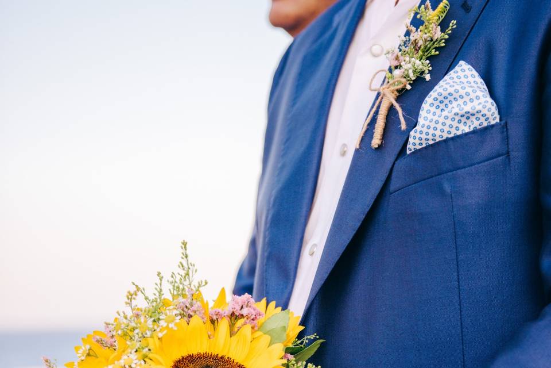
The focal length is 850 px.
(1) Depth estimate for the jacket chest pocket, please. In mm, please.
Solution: 748 mm from the camera.
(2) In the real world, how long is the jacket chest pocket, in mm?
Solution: Best guess, 109 mm.
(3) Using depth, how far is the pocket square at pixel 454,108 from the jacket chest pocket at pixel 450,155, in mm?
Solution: Somewhere around 43 mm.
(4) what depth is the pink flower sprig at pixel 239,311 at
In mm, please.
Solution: Maybe 664 mm.
